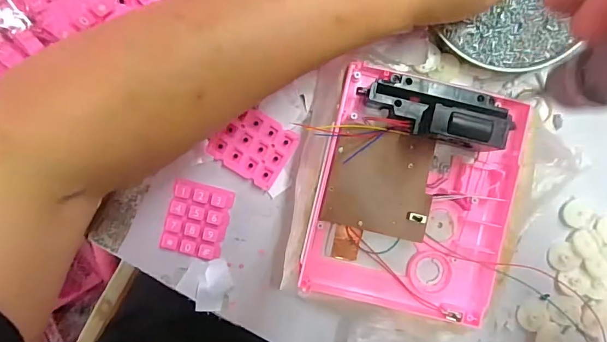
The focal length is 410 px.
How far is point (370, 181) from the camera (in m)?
0.283
